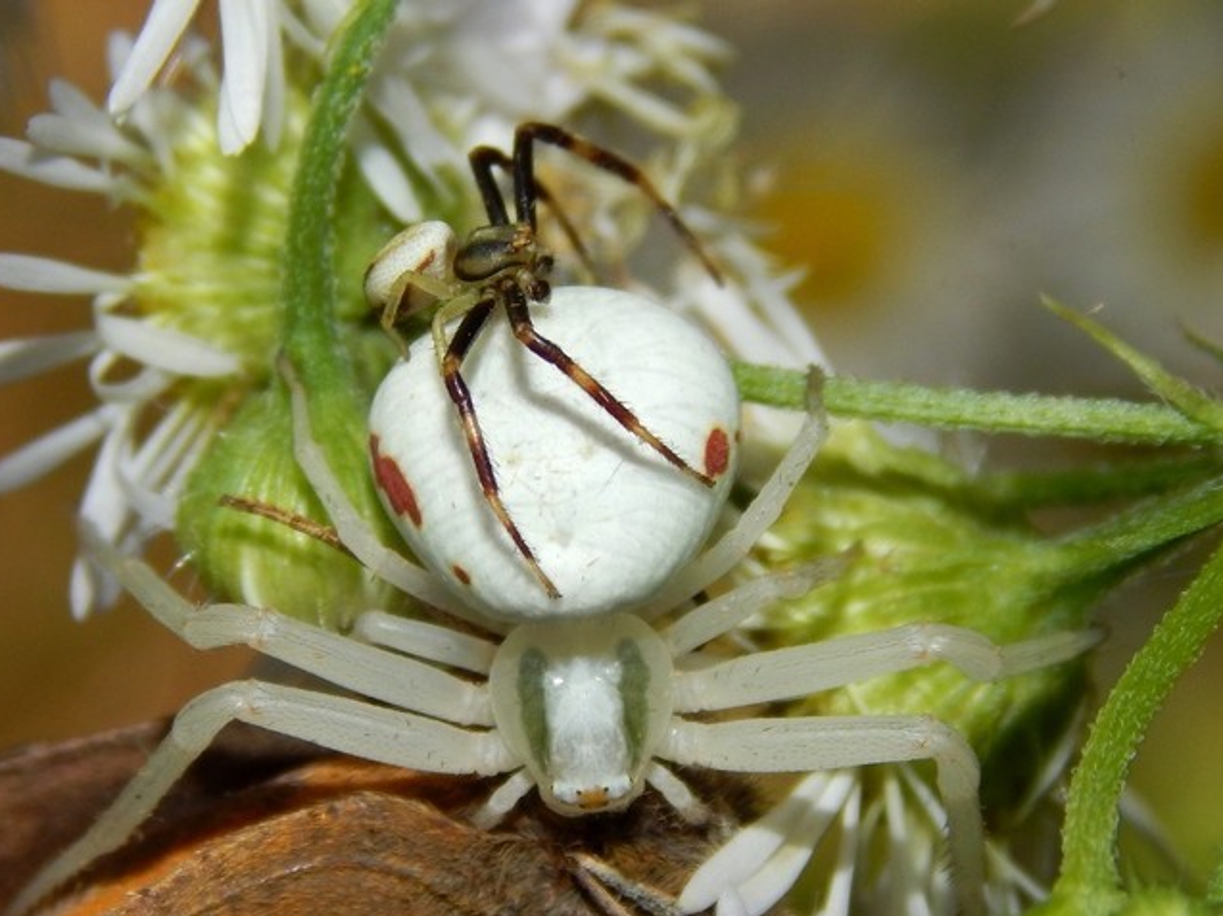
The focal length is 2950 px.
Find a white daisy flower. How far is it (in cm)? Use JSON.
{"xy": [116, 327], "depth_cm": 5.5}
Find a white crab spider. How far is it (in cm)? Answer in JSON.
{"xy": [565, 686], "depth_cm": 5.3}
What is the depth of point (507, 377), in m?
0.050
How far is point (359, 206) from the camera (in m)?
0.056
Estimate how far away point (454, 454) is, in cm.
5.0
